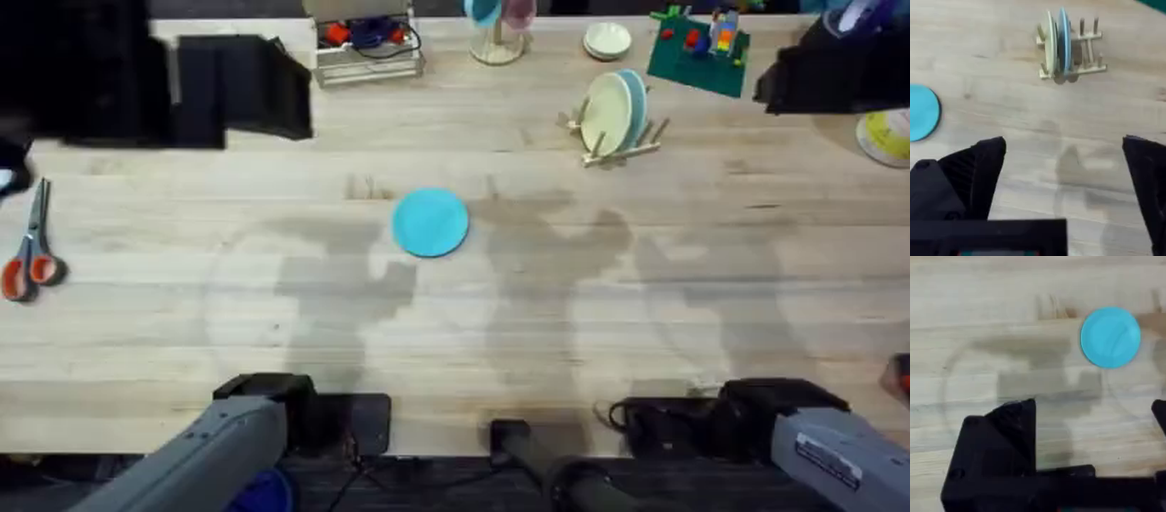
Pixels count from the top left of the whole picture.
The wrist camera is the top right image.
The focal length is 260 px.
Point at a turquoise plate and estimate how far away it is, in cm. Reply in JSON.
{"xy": [912, 112], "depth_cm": 51.2}
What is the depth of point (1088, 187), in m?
0.478
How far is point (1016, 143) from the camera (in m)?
0.496
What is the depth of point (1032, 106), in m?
0.503
